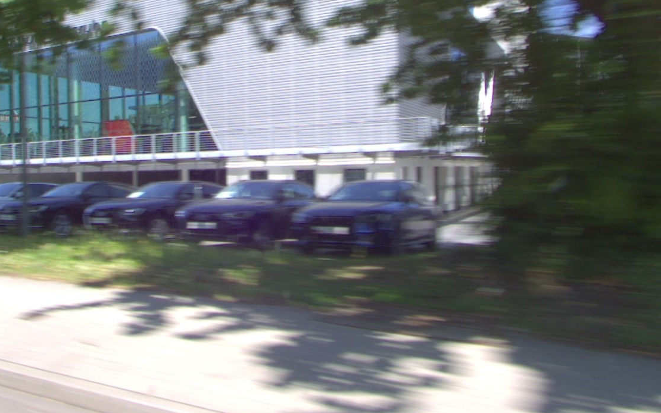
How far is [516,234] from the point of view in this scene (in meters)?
6.88

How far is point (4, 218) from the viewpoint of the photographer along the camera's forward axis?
1286 cm

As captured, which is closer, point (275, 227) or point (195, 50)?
point (195, 50)

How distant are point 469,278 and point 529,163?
129 centimetres

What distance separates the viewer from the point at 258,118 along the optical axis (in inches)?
1106

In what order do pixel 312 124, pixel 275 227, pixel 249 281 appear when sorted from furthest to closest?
pixel 312 124, pixel 275 227, pixel 249 281

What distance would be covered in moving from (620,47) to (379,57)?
65.2 ft

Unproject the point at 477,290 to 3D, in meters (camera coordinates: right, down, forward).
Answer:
(1.43, 0.79, 6.16)

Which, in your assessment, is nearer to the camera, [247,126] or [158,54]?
[158,54]

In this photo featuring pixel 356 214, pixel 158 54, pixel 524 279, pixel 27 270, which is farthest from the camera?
pixel 356 214

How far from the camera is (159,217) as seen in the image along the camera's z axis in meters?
12.4

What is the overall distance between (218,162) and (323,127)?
19.6 ft

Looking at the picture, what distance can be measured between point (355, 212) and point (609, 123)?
480 cm

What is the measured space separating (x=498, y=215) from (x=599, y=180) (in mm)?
1373

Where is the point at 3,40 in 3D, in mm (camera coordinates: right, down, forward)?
(-5652, -2757, 9308)

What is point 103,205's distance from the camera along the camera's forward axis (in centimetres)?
1233

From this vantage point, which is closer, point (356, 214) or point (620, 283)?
point (620, 283)

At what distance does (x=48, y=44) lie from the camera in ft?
31.4

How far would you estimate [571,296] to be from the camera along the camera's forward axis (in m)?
5.68

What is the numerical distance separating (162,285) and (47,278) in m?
1.77

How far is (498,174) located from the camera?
7.25 metres

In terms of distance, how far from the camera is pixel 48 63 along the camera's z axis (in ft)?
35.0

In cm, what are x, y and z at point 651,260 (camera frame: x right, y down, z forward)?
(284, 46, 581)
